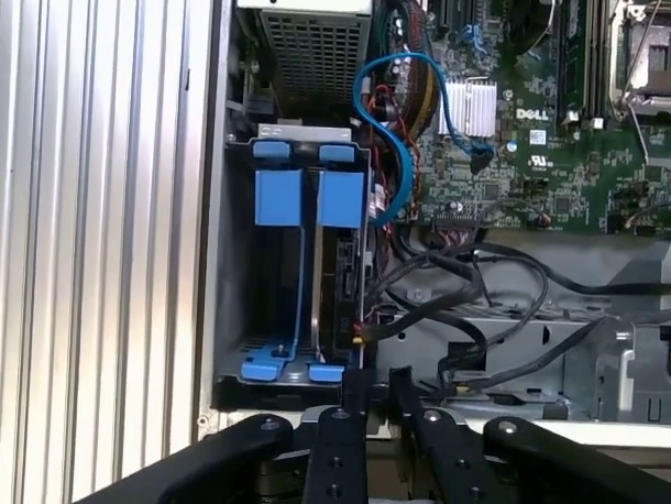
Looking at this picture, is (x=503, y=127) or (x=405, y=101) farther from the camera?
(x=503, y=127)

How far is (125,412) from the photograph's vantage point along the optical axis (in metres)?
0.35

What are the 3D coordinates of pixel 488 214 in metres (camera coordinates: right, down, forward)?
(0.122, -0.030, 0.345)

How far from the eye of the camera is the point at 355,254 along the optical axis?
0.698ft

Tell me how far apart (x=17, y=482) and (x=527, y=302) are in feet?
1.43

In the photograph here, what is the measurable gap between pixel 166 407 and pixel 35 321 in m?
0.13

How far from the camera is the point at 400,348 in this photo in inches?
10.37

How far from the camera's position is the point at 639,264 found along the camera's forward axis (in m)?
0.28

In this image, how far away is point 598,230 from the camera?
34.8 cm

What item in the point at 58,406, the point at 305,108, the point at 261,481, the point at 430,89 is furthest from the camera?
the point at 58,406

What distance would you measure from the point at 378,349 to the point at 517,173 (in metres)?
0.19

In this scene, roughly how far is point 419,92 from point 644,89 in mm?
207

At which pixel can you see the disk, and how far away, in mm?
[343, 276], 212 mm

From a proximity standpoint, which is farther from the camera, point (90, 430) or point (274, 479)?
point (90, 430)

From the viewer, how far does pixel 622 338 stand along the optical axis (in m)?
0.21

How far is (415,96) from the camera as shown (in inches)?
11.16

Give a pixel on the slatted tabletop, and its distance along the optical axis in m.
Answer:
[99, 227], 0.355 m

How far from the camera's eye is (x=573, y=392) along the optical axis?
253mm

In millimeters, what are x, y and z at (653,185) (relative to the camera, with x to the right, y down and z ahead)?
(258, -54, 347)

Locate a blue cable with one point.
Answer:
[388, 138]
